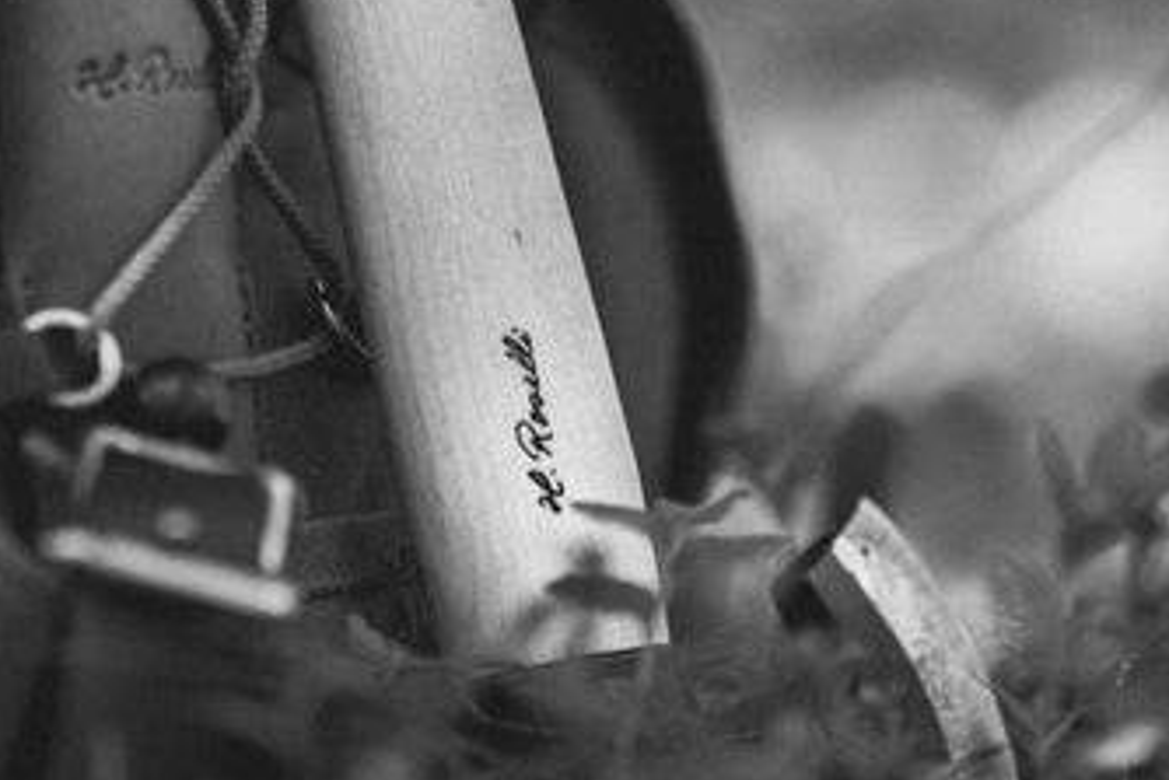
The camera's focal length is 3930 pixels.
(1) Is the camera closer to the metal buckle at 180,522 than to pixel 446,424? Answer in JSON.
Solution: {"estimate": true}
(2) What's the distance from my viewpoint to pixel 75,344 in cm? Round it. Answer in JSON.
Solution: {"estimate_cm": 69}
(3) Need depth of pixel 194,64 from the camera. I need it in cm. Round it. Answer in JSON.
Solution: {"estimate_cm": 75}
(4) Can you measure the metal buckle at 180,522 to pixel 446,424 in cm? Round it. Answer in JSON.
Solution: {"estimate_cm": 11}
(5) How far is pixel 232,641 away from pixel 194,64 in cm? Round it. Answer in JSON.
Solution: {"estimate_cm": 15}
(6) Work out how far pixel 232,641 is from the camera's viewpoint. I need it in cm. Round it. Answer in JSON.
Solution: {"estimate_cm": 64}
